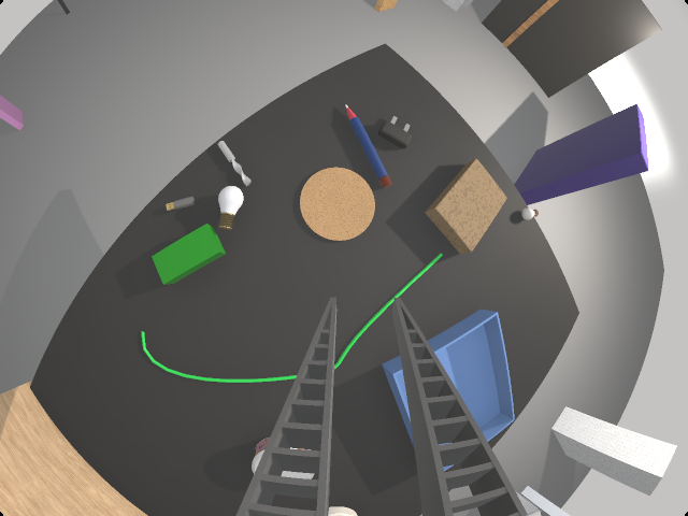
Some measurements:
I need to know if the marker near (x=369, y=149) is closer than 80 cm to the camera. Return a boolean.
true

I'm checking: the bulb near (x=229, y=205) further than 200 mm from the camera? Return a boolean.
true

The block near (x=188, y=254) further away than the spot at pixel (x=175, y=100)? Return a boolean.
false

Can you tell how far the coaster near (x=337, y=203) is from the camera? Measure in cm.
roughly 33.0 cm

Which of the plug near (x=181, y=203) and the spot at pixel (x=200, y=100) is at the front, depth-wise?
the plug near (x=181, y=203)

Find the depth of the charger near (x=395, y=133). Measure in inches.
roughly 13.4 in

